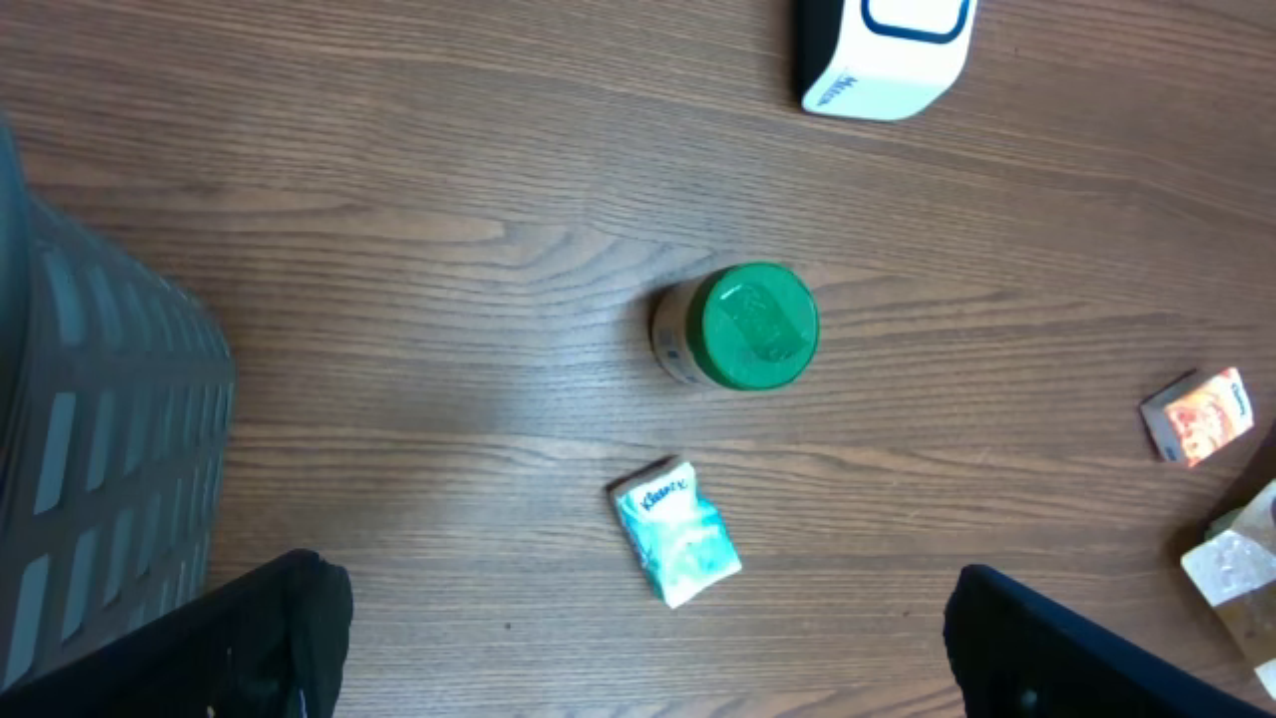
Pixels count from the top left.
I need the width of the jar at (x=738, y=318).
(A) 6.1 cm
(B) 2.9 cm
(A) 6.1 cm
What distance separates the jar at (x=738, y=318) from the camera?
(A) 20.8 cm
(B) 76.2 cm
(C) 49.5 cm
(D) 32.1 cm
(D) 32.1 cm
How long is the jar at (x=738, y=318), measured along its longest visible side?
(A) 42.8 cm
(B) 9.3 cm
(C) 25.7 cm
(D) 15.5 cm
(B) 9.3 cm
